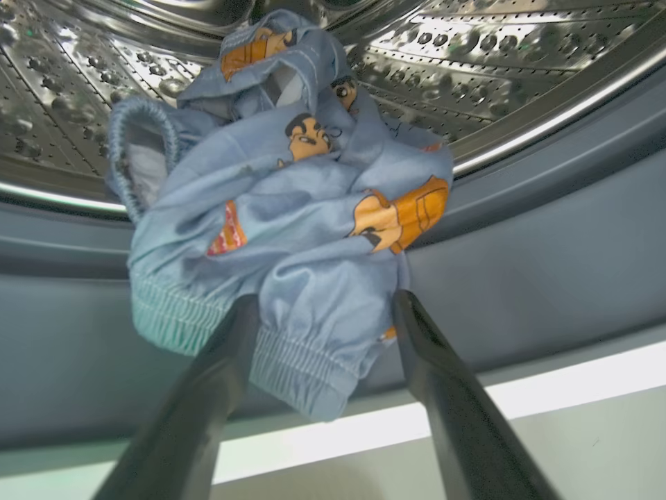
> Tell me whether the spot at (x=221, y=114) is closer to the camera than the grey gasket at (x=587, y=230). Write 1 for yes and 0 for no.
0
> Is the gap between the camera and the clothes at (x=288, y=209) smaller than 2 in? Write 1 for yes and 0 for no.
0
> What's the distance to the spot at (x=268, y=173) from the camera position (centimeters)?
Approximately 12.9 cm.
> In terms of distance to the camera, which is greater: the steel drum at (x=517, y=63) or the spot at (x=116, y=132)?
The steel drum at (x=517, y=63) is more distant.
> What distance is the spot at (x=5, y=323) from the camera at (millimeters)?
99 mm, roughly.
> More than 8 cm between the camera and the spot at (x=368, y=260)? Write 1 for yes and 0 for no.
1
